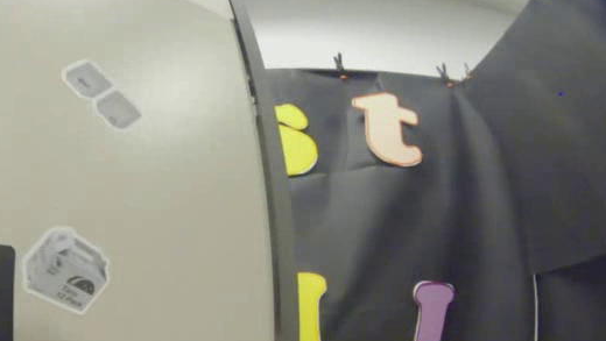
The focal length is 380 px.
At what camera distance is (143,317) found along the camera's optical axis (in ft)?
0.68

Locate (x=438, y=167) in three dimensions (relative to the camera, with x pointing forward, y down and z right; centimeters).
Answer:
(95.7, -3.3, 36.7)

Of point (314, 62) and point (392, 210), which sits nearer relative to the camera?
point (392, 210)

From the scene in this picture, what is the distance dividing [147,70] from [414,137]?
816 mm

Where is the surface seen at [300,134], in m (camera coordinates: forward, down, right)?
(0.987, -0.106, -0.003)

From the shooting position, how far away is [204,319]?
233 mm

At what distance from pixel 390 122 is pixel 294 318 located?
2.713 feet

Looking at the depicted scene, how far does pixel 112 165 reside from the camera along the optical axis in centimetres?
24.1

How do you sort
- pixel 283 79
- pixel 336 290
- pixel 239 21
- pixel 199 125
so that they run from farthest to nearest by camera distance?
pixel 283 79 → pixel 336 290 → pixel 239 21 → pixel 199 125

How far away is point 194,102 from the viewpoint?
314 millimetres

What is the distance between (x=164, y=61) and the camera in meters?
0.32

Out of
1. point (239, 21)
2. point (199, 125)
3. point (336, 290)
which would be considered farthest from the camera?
point (336, 290)

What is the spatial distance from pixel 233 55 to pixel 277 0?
52.32 inches

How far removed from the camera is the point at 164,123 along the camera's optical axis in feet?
0.94

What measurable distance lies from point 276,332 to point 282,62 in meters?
1.03

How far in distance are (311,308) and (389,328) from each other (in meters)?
0.20

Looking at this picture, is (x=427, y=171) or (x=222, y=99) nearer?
(x=222, y=99)

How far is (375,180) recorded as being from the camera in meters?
0.92

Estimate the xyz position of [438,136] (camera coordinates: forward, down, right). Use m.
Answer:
(1.003, -0.126, 0.389)

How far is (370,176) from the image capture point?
3.041 feet

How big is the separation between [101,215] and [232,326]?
0.428ft

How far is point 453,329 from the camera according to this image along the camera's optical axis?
80.3 centimetres

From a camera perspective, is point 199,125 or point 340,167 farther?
point 340,167
